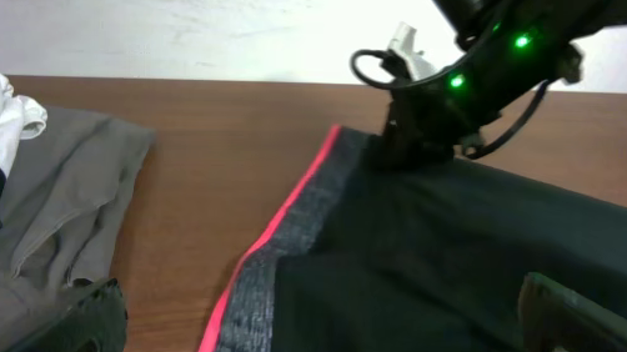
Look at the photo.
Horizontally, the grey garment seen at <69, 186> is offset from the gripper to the left.
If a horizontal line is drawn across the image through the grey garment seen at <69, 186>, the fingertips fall below it.
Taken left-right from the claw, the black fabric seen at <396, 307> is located 5.2 cm to the right.
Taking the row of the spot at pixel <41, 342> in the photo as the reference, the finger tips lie above it.
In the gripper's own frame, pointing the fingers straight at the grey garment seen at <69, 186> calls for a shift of 19.3 cm to the left and 8.3 cm down.
